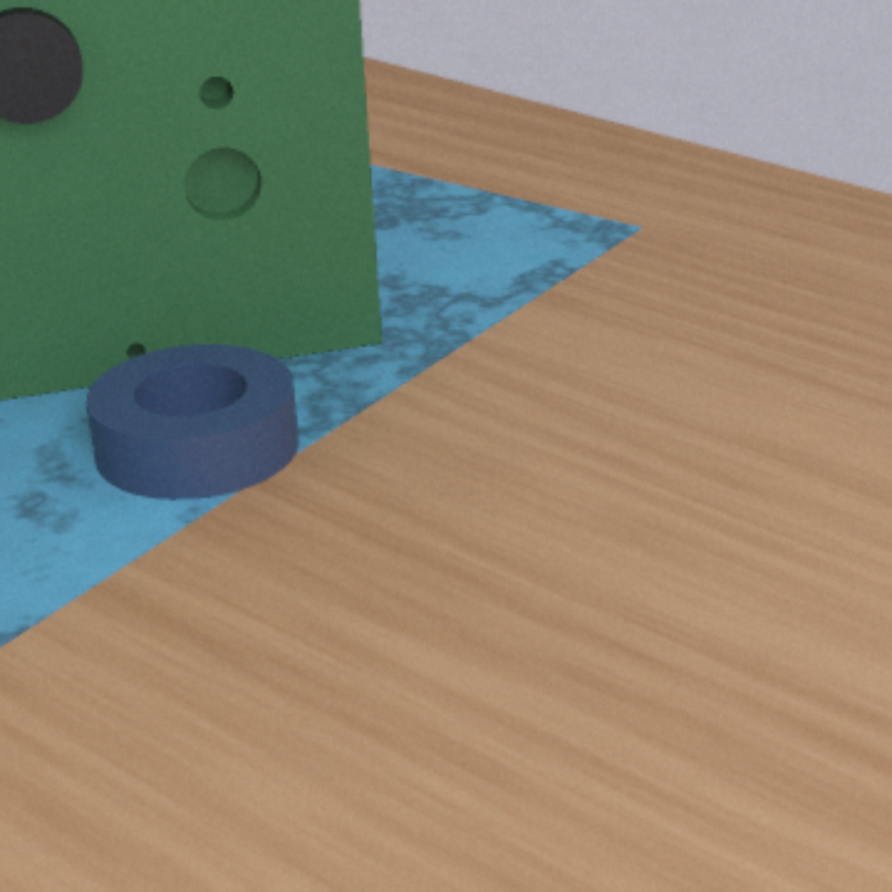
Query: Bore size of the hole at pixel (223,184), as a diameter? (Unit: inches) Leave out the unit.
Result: 0.9
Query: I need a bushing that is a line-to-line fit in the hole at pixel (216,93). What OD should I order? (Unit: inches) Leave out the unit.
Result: 0.4
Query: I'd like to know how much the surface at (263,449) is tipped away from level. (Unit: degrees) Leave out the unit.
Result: 90
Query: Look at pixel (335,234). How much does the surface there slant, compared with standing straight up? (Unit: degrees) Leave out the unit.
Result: 0
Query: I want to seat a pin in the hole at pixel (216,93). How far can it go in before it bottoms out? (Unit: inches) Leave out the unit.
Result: 0.4
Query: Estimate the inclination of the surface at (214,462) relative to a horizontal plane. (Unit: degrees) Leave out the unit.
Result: 90
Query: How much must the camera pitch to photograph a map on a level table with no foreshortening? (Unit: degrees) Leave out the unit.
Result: 61
